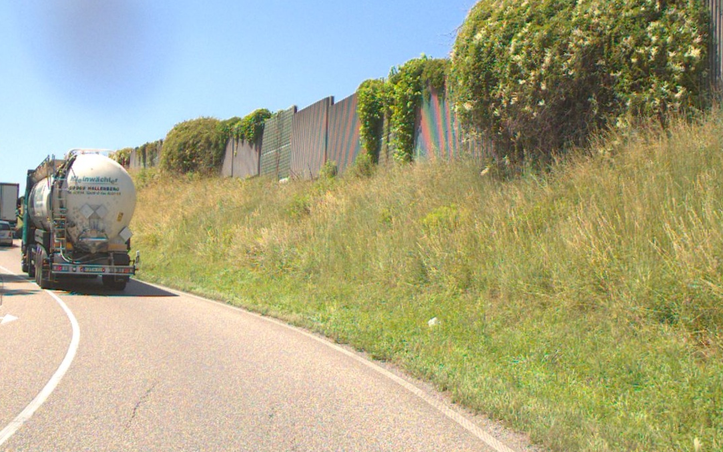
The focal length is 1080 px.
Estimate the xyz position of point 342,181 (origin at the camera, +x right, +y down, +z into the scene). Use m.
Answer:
(-0.66, -1.48, 37.76)

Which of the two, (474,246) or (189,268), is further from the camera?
(189,268)

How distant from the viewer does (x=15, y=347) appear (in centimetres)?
1479

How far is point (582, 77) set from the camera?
70.3 feet

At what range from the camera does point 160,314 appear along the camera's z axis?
21.9m

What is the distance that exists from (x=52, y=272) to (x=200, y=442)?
2393 cm

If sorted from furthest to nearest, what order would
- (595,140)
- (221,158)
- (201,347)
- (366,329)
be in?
(221,158) > (595,140) > (366,329) > (201,347)

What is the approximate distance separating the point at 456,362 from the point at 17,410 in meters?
5.21

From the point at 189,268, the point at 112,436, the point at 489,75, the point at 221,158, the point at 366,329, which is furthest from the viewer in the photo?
the point at 221,158

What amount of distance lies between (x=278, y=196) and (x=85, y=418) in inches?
1336

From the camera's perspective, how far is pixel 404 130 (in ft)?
120

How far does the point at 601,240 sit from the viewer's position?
15096 millimetres

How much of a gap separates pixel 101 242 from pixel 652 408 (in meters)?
22.1

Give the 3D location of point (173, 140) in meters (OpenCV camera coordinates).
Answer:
(-11.57, -5.03, 65.76)

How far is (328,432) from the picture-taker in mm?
8519

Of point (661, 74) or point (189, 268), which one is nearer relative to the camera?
point (661, 74)

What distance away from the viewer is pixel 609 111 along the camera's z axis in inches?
840

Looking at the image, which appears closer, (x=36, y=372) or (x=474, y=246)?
(x=36, y=372)

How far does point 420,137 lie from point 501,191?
48.5ft

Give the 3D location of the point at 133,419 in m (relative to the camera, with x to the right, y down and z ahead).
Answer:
(-1.92, 1.55, 8.94)

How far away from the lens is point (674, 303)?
40.4 feet

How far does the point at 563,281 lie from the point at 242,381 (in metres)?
5.64

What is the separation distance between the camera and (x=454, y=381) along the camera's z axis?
11.3 m
